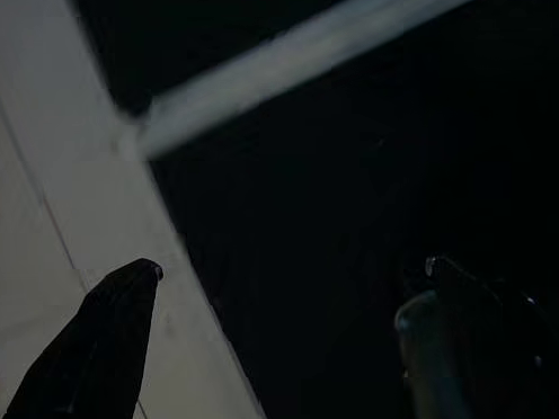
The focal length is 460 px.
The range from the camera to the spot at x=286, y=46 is 24.8 inches.
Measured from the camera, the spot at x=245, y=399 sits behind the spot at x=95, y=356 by 25.0 inches.
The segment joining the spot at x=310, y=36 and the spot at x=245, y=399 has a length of 21.6 inches.
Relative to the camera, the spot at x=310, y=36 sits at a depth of 24.6 inches.
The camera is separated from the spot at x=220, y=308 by 27.5 inches.
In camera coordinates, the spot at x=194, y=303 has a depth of 27.2 inches.
